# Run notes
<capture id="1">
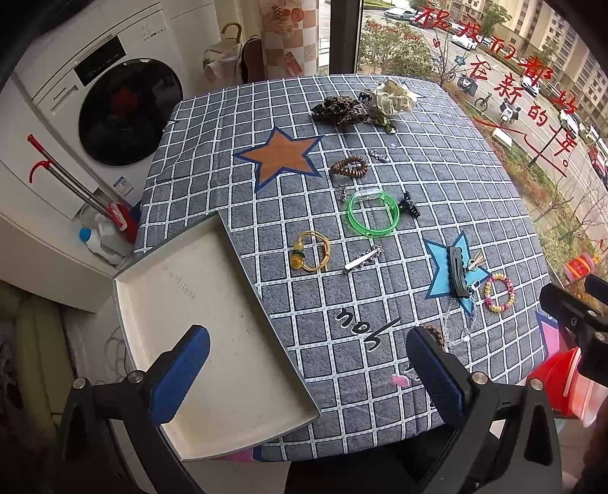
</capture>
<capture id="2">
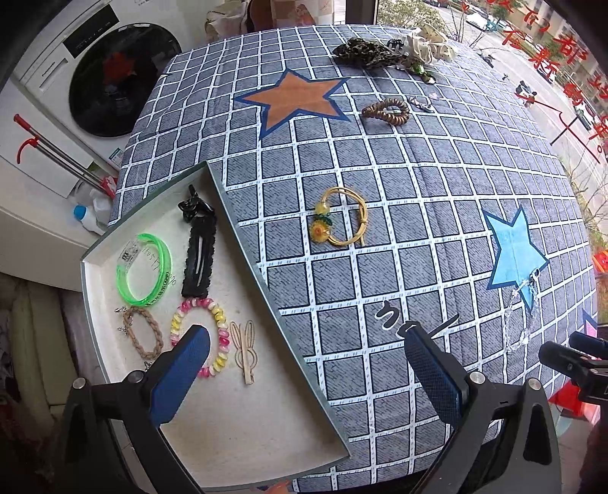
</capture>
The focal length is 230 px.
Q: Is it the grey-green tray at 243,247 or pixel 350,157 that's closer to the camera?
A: Looking at the grey-green tray at 243,247 and pixel 350,157, what sits nearer the lens is the grey-green tray at 243,247.
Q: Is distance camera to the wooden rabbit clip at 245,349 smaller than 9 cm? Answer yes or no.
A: no
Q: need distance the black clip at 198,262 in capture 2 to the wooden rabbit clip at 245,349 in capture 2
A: In the real scene, the black clip at 198,262 in capture 2 and the wooden rabbit clip at 245,349 in capture 2 are separated by 9.0 cm, point to point.
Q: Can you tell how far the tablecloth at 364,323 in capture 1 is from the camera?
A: The distance from the camera to the tablecloth at 364,323 in capture 1 is 28.2 cm.
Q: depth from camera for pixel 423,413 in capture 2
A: The camera is separated from pixel 423,413 in capture 2 by 16.5 cm.
